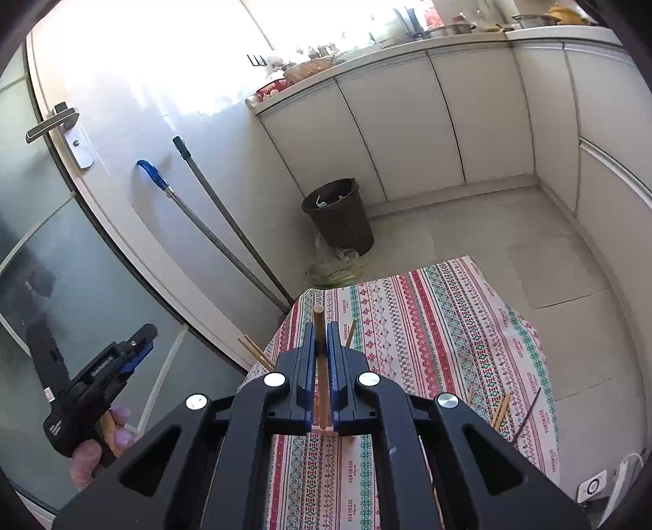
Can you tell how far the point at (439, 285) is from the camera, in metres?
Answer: About 0.49 metres.
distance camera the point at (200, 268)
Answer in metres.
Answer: Depth: 0.64 metres.
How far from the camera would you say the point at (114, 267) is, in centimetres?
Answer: 35 centimetres.
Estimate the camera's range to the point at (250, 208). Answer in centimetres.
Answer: Its depth is about 90 centimetres.
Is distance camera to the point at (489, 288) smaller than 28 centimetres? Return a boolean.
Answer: False
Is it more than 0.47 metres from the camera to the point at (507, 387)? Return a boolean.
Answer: False
